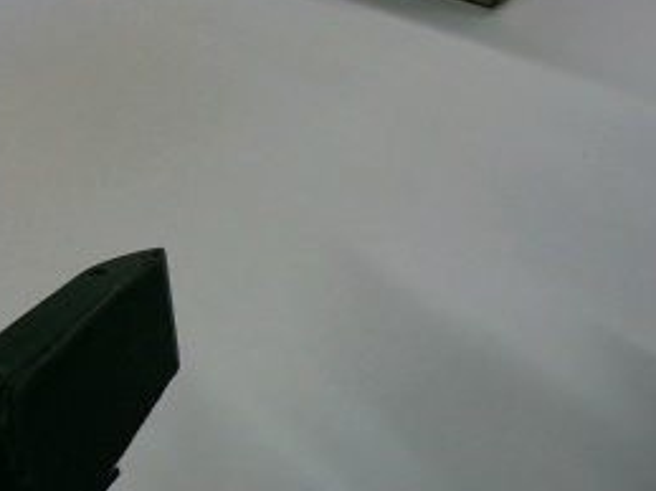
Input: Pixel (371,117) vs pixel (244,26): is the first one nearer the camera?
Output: yes
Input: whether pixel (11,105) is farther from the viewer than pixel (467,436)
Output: yes
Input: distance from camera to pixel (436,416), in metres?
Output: approximately 0.119 meters
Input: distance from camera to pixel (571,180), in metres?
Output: approximately 0.140 meters
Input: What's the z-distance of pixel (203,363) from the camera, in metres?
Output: approximately 0.145 meters
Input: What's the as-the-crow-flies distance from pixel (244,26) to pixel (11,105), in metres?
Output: approximately 0.104 meters
